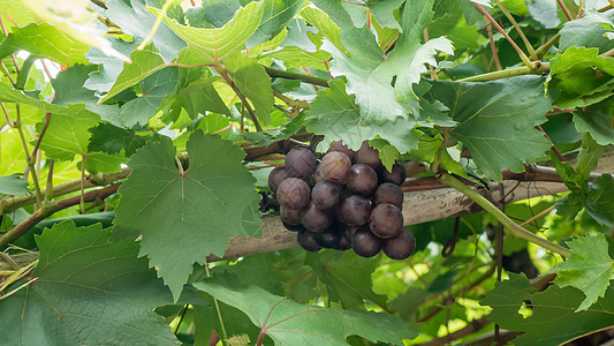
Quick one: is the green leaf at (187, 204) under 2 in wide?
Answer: no
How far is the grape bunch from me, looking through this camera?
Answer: 20.8 in
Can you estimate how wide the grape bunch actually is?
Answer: 4.5 in
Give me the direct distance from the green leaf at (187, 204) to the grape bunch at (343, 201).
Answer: 4.4 in
